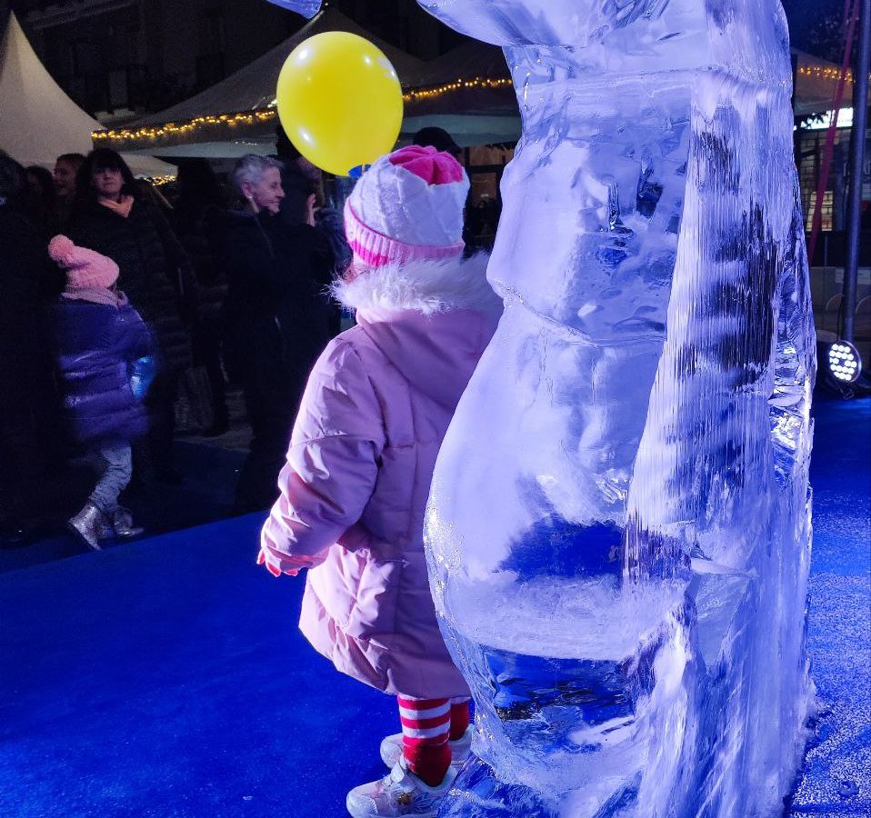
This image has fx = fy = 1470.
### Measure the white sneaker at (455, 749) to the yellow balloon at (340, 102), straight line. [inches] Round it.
roughly 51 in

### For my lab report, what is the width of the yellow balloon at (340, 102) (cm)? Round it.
roughly 23 cm

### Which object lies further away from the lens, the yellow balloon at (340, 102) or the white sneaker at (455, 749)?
the yellow balloon

